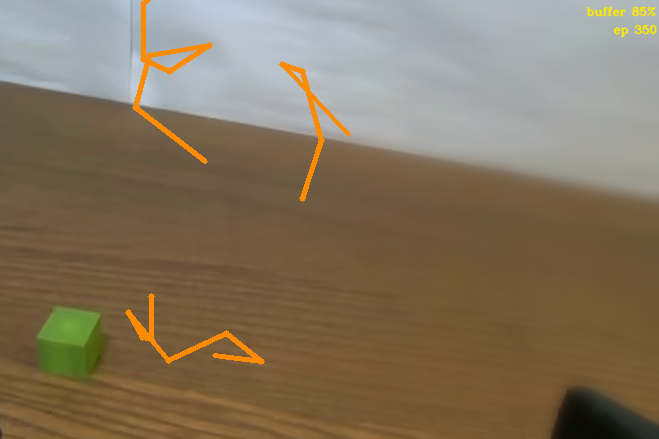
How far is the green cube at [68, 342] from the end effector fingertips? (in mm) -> 232
